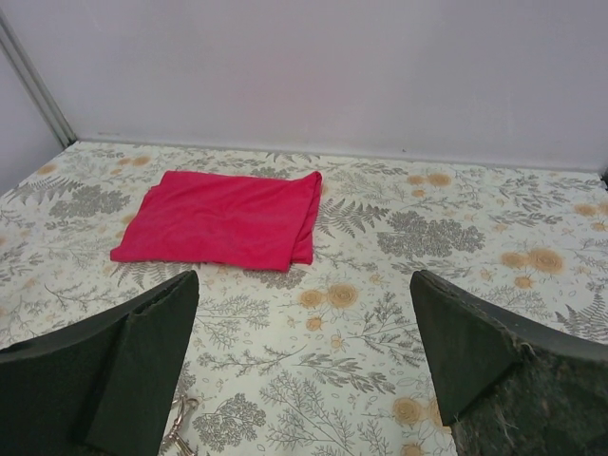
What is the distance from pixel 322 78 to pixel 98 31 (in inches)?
18.03

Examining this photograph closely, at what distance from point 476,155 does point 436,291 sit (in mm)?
661

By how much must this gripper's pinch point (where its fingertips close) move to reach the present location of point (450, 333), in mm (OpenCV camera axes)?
(44, 12, -39)

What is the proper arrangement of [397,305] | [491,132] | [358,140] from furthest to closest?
[358,140] > [491,132] > [397,305]

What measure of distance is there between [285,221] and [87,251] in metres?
0.326

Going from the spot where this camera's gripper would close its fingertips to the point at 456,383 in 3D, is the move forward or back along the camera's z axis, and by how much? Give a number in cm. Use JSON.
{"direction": "back", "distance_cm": 4.3}

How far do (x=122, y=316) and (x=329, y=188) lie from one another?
58.4cm

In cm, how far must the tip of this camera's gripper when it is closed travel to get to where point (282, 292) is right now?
36.0

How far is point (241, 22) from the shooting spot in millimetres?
644

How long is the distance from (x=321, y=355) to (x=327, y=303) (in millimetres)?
73

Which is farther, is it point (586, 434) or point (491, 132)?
point (491, 132)

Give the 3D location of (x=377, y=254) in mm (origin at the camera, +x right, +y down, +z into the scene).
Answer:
(101, 31, 537)

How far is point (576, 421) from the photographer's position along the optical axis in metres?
0.061

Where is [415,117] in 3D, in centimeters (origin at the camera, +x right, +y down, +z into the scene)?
(19.9, -21.2, 68.2)

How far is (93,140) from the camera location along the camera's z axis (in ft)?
2.998

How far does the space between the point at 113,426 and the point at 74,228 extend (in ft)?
2.199

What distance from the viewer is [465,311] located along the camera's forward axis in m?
0.100

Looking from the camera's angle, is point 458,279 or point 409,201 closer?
point 458,279

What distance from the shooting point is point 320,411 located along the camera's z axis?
0.382 m

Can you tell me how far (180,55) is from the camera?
2.347 feet

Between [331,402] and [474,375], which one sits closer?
[474,375]

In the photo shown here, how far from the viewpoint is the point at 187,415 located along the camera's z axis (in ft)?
1.284

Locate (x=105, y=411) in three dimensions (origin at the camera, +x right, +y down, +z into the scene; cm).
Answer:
(-4.5, 4.0, 8.2)

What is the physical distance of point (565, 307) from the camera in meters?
0.445

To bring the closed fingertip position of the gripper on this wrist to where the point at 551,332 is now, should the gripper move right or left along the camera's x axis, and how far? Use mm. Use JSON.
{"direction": "right", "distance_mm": 58}

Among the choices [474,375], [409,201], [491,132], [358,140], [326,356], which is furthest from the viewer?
[358,140]

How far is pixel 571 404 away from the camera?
60 mm
